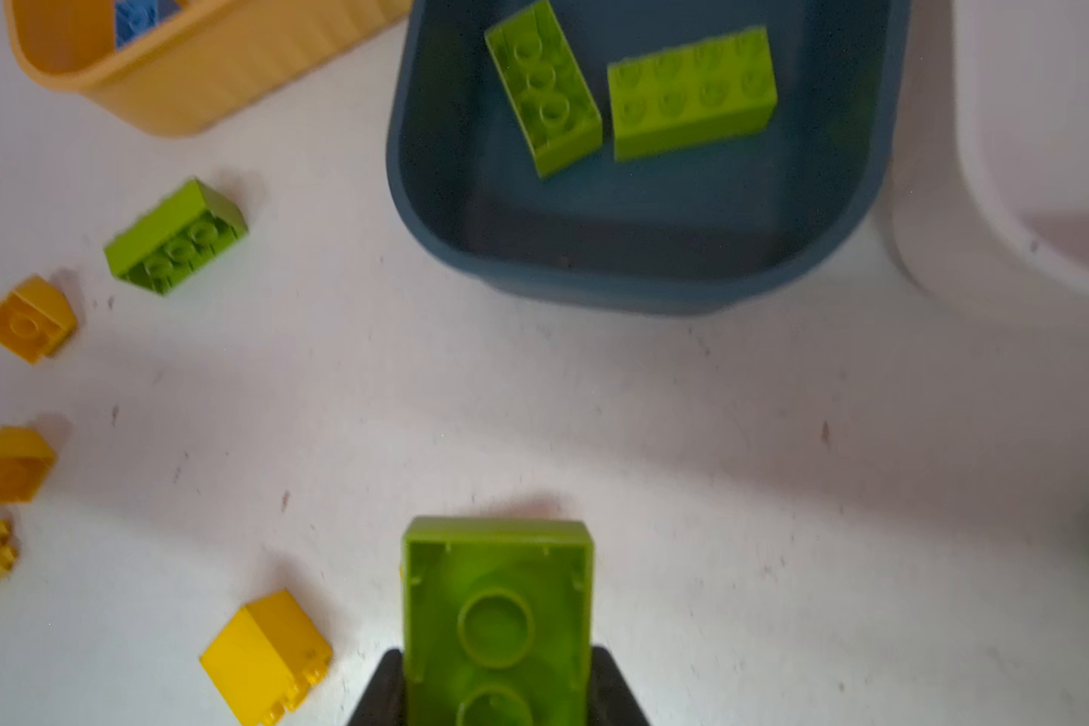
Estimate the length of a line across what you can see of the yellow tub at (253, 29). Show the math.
Real size ≈ 17.6 cm
Endpoints: (10, 36), (367, 36)
Size in the image = 367 - 10 = 357 px
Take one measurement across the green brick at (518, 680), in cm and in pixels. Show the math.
Real size ≈ 3.0 cm
Endpoints: (405, 680), (588, 680)
Size in the image = 588 - 405 = 183 px
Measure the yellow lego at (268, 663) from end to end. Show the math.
Real size ≈ 4.5 cm
Endpoints: (233, 616), (299, 704)
Size in the image = √((299 - 233)² + (704 - 616)²) = 110 px
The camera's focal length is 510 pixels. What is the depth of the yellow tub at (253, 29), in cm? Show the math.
Distance from the camera = focal length × real size / size in the image = 510 × 17.6 / 357 = 25.1 cm
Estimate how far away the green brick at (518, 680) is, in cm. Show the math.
Distance from the camera = focal length × real size / size in the image = 510 × 3.0 / 183 = 8.4 cm
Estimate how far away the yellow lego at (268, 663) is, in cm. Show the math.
Distance from the camera = focal length × real size / size in the image = 510 × 4.5 / 110 = 20.9 cm
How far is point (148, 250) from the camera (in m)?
0.261
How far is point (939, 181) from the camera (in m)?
0.156
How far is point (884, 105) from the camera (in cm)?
14.9
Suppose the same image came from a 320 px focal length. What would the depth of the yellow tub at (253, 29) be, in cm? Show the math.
Distance from the camera = focal length × real size / size in the image = 320 × 17.6 / 357 = 15.8 cm
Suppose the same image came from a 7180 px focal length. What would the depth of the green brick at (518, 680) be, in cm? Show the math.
Distance from the camera = focal length × real size / size in the image = 7180 × 3.0 / 183 = 117.7 cm
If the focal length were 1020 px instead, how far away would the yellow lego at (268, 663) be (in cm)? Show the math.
Distance from the camera = focal length × real size / size in the image = 1020 × 4.5 / 110 = 41.7 cm
